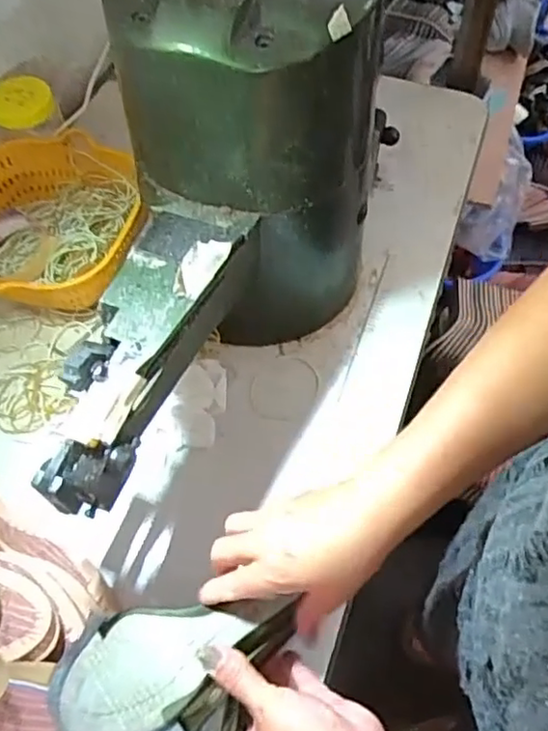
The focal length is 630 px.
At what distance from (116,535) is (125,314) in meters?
0.214

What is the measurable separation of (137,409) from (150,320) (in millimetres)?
66

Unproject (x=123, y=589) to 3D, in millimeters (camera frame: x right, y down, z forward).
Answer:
(-128, 192, 542)

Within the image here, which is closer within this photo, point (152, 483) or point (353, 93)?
point (353, 93)

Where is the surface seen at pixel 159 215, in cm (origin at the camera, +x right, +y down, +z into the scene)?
(-9.3, -12.1, 51.1)

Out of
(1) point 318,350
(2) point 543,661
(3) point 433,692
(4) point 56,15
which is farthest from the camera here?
(3) point 433,692

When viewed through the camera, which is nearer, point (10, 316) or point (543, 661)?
point (543, 661)

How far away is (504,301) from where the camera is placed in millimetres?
1304

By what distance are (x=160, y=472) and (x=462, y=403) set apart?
30.7 cm

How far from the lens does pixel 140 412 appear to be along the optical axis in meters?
0.443

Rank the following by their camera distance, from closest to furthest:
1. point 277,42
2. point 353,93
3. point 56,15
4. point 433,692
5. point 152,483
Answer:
point 277,42 < point 353,93 < point 152,483 < point 56,15 < point 433,692

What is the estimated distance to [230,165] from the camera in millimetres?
471

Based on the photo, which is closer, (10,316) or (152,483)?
(152,483)

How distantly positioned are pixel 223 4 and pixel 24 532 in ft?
1.438

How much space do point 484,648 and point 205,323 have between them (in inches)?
11.26

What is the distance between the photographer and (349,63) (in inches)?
16.88

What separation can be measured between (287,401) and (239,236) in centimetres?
19.7

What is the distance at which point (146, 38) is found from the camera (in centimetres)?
42.1

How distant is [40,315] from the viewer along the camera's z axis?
2.226 ft

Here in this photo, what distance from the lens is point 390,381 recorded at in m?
0.625

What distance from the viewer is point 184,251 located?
19.11 inches

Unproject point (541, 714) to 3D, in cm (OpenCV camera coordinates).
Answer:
(11.9, 15.4, 27.9)

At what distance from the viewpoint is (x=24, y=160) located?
725 mm
